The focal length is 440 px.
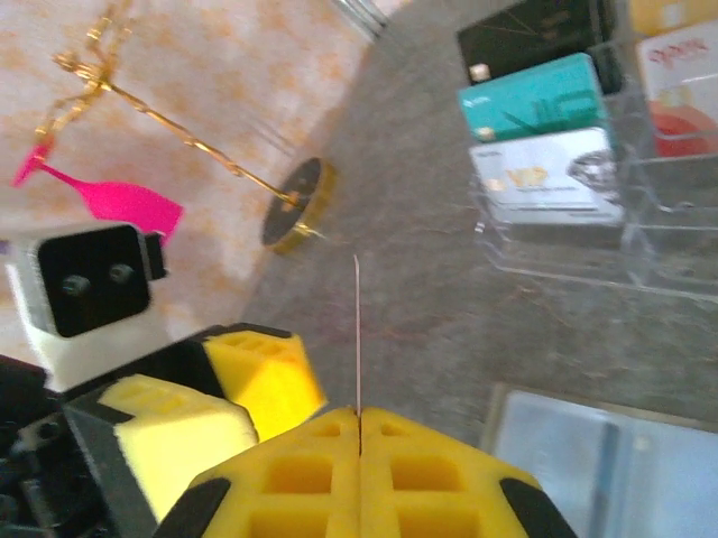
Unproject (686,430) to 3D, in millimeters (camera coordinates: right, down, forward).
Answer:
(141, 72, 190)

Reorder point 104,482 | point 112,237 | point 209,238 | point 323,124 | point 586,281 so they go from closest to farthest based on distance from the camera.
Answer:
point 104,482 → point 112,237 → point 586,281 → point 209,238 → point 323,124

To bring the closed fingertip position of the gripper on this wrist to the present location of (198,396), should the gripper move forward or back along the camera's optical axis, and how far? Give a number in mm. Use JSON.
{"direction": "forward", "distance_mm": 49}

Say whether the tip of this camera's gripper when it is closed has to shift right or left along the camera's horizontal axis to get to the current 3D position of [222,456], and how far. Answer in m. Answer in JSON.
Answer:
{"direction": "left", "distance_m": 0.042}

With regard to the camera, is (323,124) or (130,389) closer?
(130,389)

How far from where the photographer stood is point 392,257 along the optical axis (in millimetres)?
420

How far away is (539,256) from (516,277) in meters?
0.020

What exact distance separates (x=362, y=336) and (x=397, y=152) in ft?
0.737

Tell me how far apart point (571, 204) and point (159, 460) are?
232 millimetres

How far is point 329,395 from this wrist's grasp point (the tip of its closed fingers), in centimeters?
31.6

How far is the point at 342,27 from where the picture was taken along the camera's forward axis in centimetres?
78.7

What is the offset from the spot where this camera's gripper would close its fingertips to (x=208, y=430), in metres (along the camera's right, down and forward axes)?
(-0.046, 0.014, 0.036)

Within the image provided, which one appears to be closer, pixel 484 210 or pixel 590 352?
pixel 590 352

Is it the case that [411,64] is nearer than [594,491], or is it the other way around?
[594,491]

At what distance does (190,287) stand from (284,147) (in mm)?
283

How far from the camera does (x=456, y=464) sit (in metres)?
0.069

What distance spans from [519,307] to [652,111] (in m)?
0.135

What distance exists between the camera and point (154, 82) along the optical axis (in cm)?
63.7

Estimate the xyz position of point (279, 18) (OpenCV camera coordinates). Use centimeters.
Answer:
(-13.9, -41.2, 72.6)

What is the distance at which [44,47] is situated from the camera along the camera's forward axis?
566 mm

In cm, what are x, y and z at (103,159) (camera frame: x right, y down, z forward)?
(-36.6, -14.9, 61.3)

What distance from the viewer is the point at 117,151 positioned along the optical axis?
621 mm

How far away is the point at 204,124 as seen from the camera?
682 millimetres

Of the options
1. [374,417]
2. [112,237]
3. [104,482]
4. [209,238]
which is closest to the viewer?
[374,417]

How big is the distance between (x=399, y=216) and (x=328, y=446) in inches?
14.93

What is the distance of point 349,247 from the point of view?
1.606 ft

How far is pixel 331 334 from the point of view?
438mm
